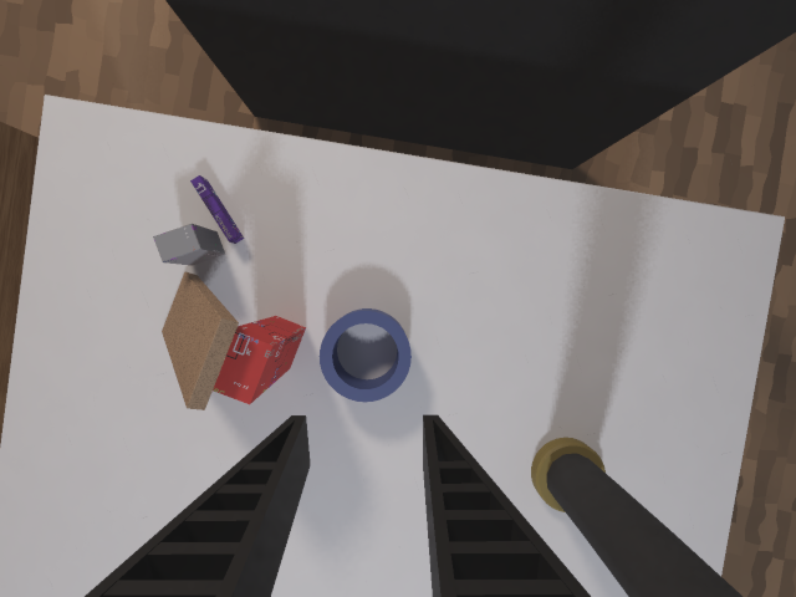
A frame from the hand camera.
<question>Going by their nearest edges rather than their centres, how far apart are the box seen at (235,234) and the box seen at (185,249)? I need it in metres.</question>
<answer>0.011 m.</answer>
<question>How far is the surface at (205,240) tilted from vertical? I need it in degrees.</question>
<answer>0°.</answer>
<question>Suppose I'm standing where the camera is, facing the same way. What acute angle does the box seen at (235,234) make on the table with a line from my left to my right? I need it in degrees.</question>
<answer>58°.</answer>
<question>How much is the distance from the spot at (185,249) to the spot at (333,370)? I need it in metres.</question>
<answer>0.206 m.</answer>
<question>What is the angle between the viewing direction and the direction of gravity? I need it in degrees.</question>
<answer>3°.</answer>
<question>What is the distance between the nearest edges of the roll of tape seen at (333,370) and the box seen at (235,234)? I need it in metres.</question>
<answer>0.153 m.</answer>
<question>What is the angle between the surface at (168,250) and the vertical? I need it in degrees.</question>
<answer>90°.</answer>
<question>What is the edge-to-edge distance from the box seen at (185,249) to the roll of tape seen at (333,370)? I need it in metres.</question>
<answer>0.160 m.</answer>
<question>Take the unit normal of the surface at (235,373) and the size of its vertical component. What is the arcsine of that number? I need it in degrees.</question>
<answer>90°.</answer>
